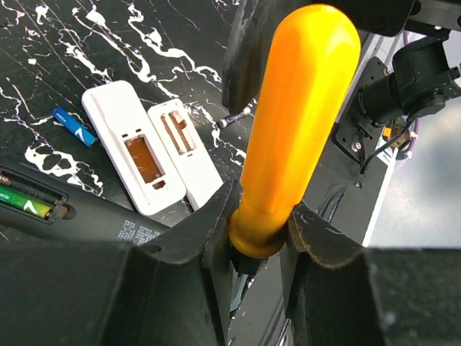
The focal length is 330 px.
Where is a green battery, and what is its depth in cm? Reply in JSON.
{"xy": [0, 193], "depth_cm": 25.0}
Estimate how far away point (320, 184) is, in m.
0.432
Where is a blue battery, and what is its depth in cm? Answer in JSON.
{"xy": [60, 116], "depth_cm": 29.6}
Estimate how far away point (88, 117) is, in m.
0.315
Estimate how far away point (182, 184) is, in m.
0.323
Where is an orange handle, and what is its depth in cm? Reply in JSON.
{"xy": [313, 57], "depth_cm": 6.0}
